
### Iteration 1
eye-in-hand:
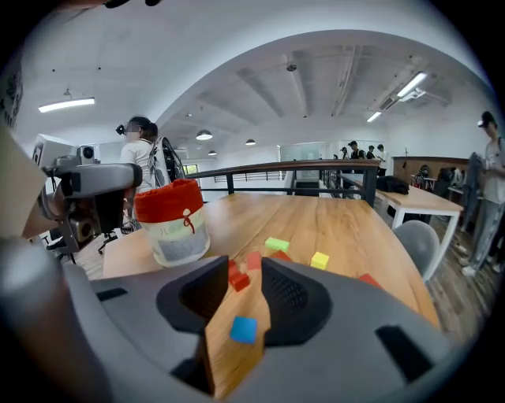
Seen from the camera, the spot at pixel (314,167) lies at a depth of 79.3 cm.
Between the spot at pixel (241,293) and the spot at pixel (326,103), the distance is 624.7 cm.
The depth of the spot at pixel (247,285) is 20.5 cm.
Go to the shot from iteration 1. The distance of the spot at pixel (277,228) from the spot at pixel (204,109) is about 482.7 cm.

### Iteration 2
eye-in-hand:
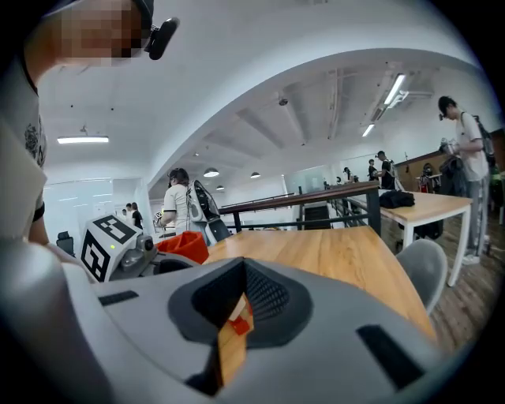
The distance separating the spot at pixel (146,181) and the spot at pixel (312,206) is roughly 736.7 cm.
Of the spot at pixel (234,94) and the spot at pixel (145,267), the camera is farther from the spot at pixel (234,94).
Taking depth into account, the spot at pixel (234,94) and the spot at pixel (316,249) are 158.0 cm apart.
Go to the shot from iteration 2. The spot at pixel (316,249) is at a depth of 47.8 cm.
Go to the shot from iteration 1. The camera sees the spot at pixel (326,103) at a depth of 347.6 cm.
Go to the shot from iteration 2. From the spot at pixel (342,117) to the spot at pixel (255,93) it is 443.2 cm.
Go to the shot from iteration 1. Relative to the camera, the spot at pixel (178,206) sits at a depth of 23.8 cm.
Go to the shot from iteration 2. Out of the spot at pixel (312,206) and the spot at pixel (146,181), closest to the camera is the spot at pixel (146,181).
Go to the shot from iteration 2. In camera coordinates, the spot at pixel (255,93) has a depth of 101.0 cm.
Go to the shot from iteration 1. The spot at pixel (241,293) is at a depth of 19.1 cm.
